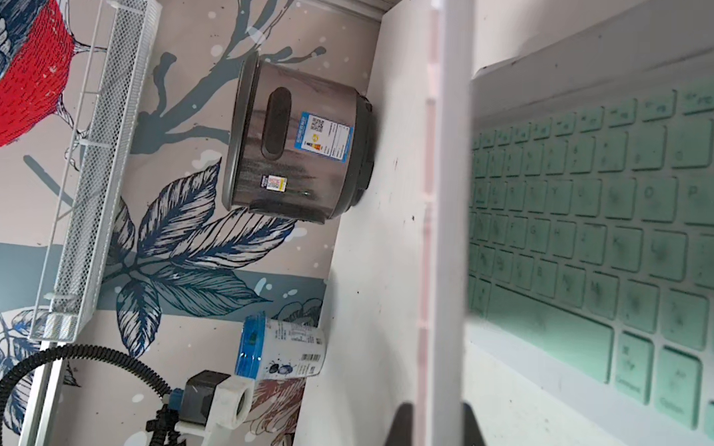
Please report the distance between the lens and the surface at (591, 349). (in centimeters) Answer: around 16.0 centimeters
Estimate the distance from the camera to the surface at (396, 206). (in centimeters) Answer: around 49.3 centimeters
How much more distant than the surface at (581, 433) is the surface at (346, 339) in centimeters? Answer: around 40.8 centimeters
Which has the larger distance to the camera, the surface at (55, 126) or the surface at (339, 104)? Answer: the surface at (55, 126)
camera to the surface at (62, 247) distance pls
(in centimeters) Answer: around 75.1 centimeters
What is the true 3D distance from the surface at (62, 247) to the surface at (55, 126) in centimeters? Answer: around 16.5 centimeters
